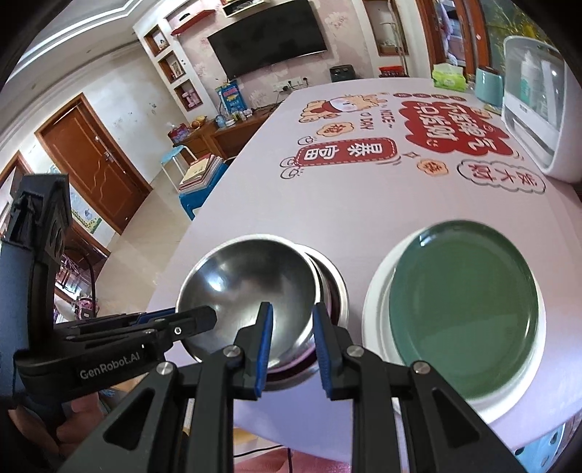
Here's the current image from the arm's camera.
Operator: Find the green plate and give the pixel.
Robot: [462, 313]
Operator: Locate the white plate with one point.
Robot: [375, 291]
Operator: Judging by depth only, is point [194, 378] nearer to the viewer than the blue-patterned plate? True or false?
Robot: I can't see the blue-patterned plate here.
